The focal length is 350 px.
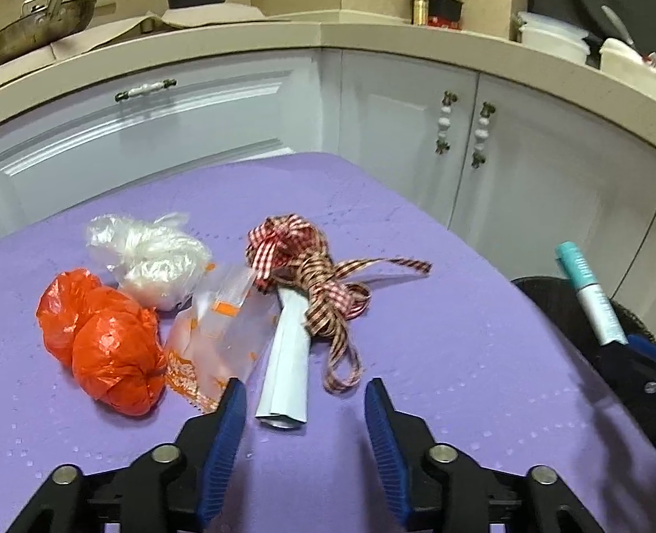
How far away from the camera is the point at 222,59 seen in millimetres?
588

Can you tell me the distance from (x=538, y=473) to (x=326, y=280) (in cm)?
12.8

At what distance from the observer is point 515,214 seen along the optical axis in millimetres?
533

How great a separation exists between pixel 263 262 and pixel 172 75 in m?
0.595

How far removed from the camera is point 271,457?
123 millimetres

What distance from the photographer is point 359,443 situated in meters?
0.129

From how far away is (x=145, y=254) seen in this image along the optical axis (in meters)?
0.176

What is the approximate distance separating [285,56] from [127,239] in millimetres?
671

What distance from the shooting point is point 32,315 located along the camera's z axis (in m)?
0.175

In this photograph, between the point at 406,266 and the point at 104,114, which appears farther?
the point at 104,114

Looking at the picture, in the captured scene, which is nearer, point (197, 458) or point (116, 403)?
point (197, 458)

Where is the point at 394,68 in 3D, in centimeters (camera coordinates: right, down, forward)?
(13.4, -39.2, 59.7)

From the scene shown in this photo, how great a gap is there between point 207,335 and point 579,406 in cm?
19.0

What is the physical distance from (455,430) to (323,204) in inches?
7.97

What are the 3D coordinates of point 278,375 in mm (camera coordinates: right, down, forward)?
(-20, 45, 138)

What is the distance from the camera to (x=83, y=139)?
0.494 m

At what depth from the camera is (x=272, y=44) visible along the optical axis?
2.049 ft

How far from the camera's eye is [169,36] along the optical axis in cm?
48.5

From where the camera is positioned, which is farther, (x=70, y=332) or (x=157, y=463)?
(x=70, y=332)

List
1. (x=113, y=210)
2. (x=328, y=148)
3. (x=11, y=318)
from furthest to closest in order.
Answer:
(x=328, y=148)
(x=113, y=210)
(x=11, y=318)

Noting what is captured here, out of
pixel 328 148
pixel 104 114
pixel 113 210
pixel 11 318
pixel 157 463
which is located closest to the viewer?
pixel 157 463

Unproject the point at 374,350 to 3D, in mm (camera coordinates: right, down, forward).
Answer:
(23, 41, 166)

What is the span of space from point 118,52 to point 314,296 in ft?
1.967
